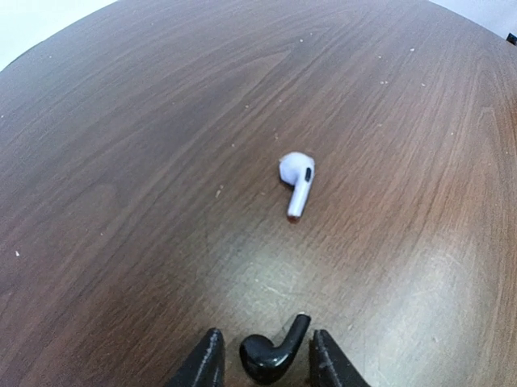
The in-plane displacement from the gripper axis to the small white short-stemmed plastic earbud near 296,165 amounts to 0.013m to the right and 0.050m up.
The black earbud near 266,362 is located 0.008m from the end effector's fingertips.
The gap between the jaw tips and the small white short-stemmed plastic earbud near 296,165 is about 0.079m.
